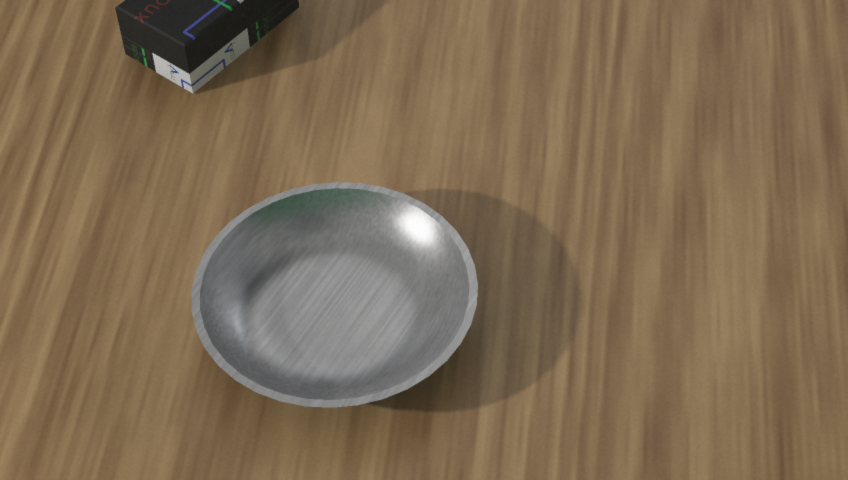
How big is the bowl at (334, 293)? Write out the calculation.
Real size ≈ 9.9 cm
Edge pixels: (192, 307), (476, 281)
Apparent size = √((476 - 192)² + (307 - 281)²) = 285 px
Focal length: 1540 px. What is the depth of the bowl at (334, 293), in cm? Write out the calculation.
Depth = focal length × real size / apparent size = 1540 × 9.9 / 285 = 53.5 cm
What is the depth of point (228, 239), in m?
0.555
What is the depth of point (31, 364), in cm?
54.1
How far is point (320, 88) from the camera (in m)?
0.628
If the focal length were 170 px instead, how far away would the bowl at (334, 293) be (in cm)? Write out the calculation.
Depth = focal length × real size / apparent size = 170 × 9.9 / 285 = 5.9 cm
